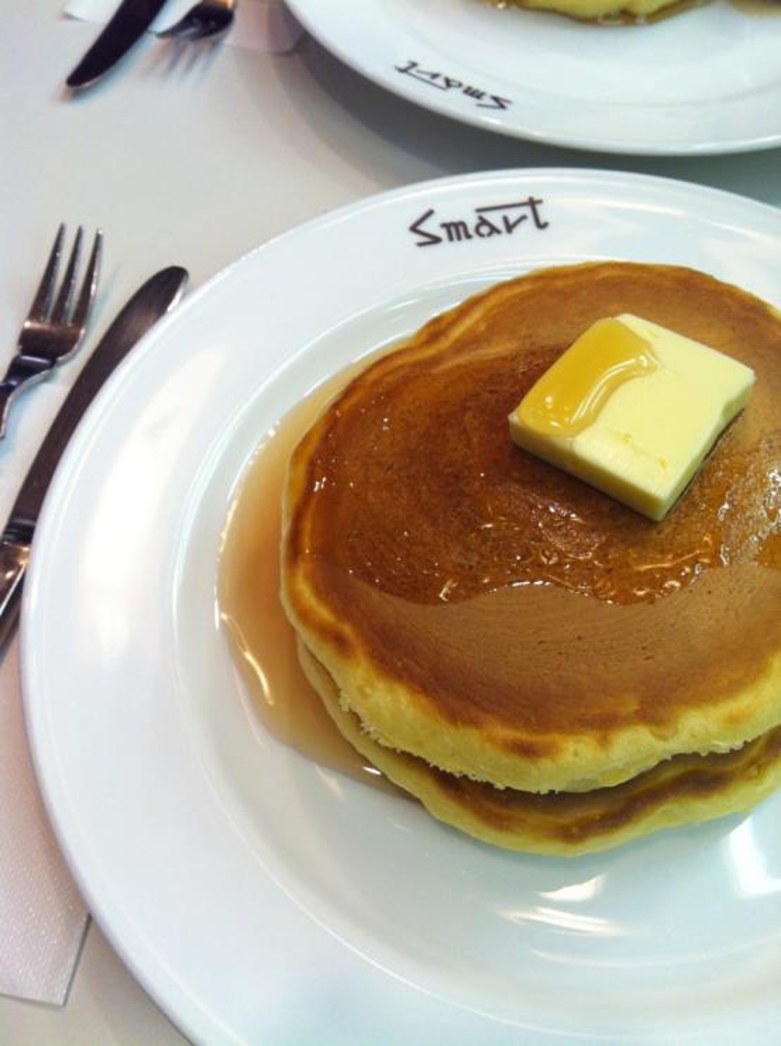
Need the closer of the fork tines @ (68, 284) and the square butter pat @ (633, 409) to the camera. the square butter pat
